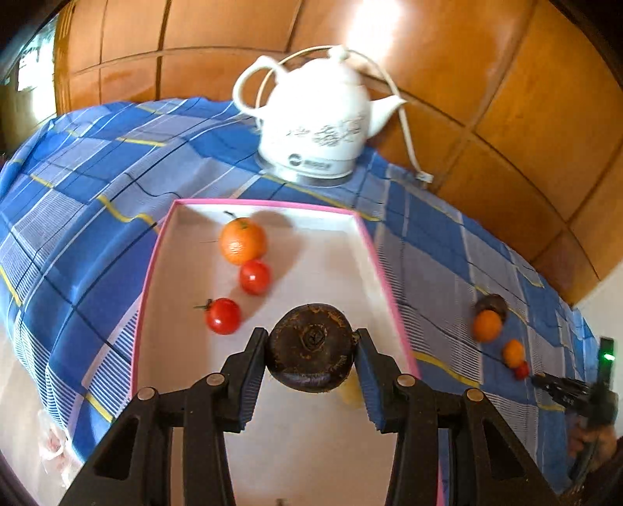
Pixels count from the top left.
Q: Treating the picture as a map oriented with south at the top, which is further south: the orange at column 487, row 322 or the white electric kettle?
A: the white electric kettle
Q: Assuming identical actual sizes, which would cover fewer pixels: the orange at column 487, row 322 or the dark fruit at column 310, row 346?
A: the orange
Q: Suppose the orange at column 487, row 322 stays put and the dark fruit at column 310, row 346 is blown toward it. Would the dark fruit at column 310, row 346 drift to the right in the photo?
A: yes
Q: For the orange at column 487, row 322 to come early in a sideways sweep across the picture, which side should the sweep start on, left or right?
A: right
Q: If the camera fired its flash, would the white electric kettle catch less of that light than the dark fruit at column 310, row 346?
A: yes
